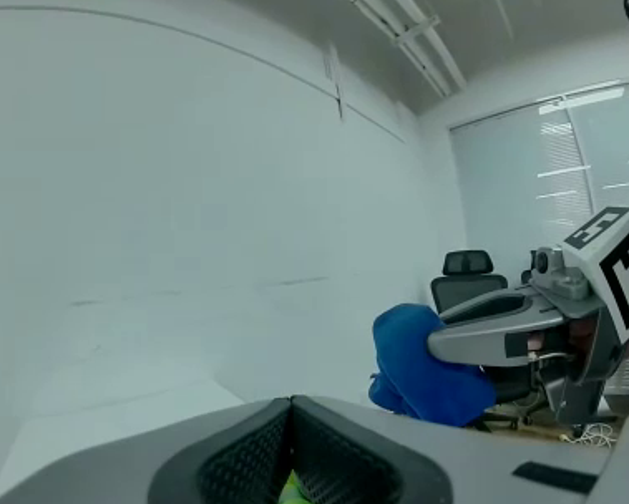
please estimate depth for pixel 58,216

The depth of pixel 58,216 is 49cm.

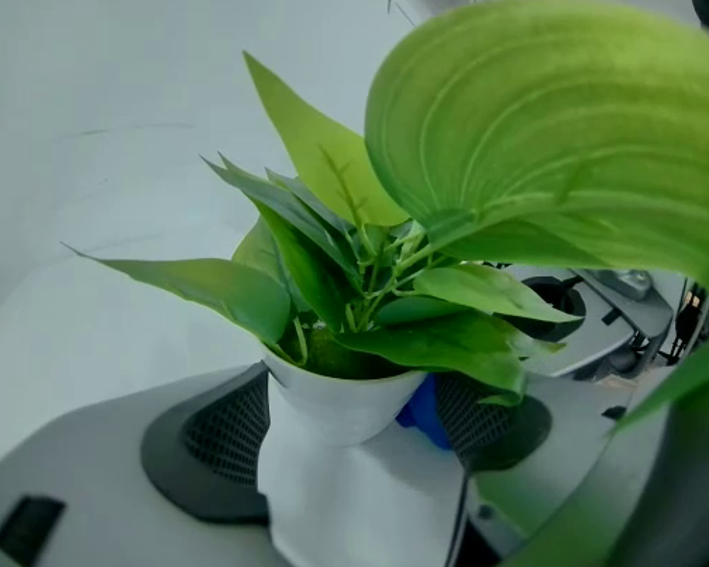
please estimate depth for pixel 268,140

The depth of pixel 268,140 is 61cm.

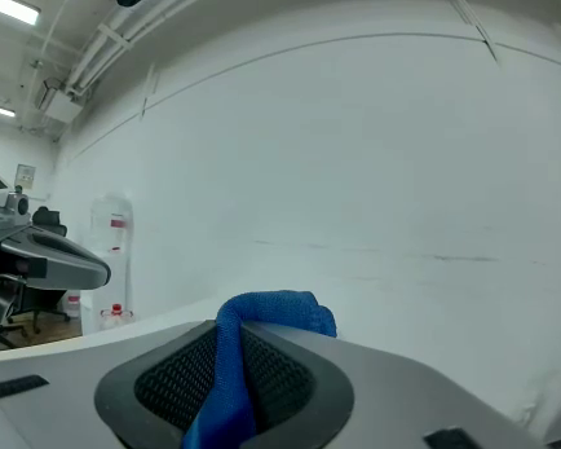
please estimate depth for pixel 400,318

The depth of pixel 400,318 is 66cm.

